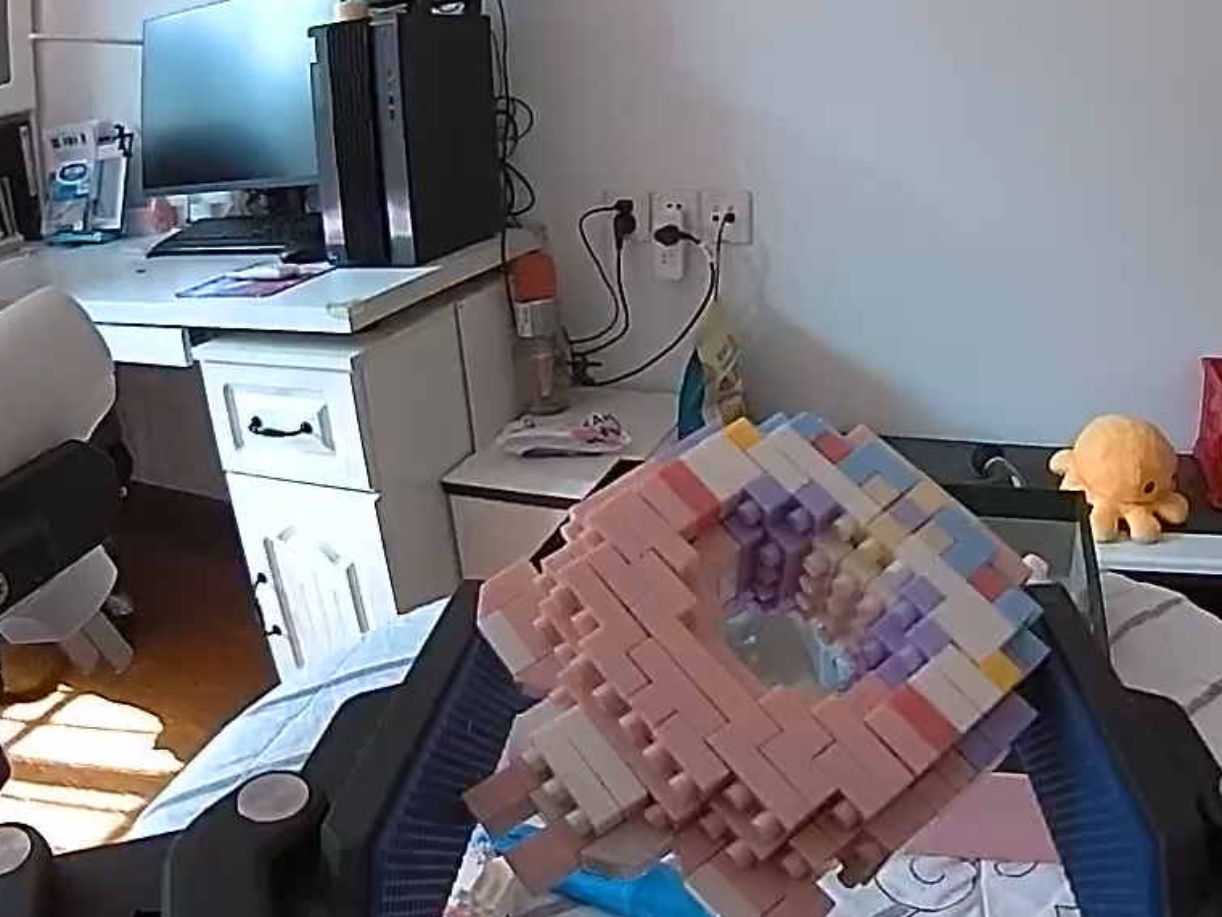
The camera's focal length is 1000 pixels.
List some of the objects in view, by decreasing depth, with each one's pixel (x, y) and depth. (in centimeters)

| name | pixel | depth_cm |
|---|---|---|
| clear plastic container | [541, 356] | 160.5 |
| black computer tower | [405, 100] | 132.2 |
| orange octopus plush | [1124, 465] | 124.3 |

